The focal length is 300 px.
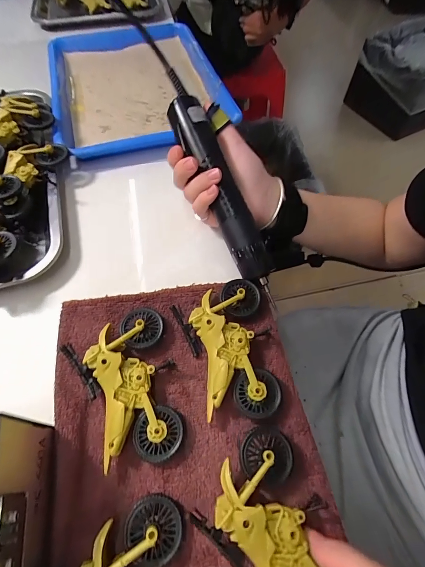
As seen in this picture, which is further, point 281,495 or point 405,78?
point 405,78

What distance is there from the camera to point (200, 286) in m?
0.296

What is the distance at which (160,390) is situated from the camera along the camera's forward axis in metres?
0.251

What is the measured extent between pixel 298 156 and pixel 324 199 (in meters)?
0.824

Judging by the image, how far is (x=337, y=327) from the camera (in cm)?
43.3

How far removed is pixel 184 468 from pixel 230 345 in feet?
0.316

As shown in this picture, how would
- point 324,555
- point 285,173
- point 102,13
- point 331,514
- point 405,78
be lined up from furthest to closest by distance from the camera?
point 405,78
point 285,173
point 102,13
point 331,514
point 324,555

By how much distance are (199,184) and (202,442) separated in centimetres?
22.4

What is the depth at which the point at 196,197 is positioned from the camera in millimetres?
304

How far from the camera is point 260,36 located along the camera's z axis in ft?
2.994

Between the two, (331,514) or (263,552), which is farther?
(331,514)

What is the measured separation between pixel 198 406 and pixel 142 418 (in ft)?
0.146

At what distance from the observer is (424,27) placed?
1.588 meters

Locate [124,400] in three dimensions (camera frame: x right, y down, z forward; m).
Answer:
(-0.068, 0.090, 0.234)

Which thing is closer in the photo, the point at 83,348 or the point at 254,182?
the point at 83,348

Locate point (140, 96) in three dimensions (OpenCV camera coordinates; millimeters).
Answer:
(-111, -290, 472)

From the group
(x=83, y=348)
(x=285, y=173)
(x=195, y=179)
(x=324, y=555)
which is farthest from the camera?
(x=285, y=173)

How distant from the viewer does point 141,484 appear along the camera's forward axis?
0.220 metres

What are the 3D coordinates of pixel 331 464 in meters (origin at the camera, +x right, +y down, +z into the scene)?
(0.139, 0.211, 0.355)

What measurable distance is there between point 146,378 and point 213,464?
80mm

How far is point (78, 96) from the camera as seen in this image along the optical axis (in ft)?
1.555

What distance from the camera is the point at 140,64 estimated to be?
1.637 ft
